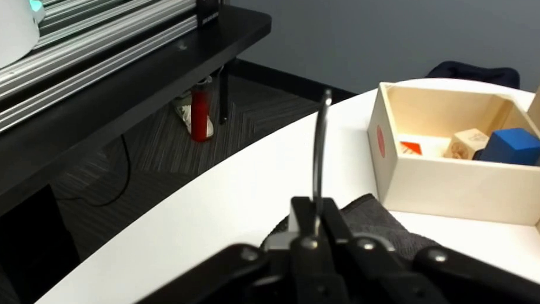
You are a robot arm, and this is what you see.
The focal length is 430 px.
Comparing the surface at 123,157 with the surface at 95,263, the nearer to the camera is the surface at 95,263.
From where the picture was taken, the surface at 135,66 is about 39.1 centimeters away.
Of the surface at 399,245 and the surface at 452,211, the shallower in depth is the surface at 399,245.
